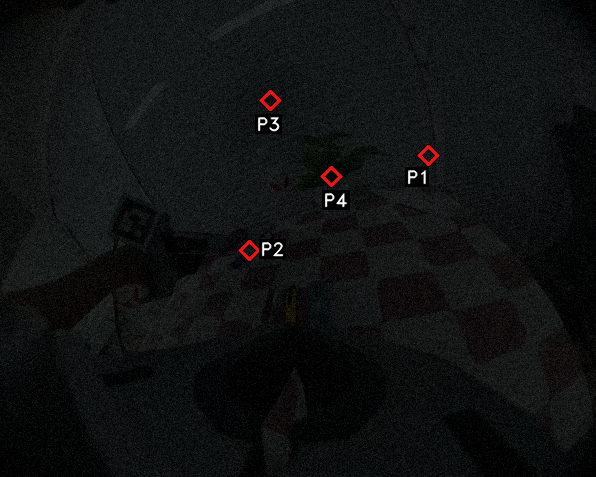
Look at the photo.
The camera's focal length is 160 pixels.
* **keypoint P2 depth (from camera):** 41.7 centimetres
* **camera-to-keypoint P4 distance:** 32.4 centimetres
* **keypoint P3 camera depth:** 36.1 centimetres
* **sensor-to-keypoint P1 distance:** 37.3 centimetres
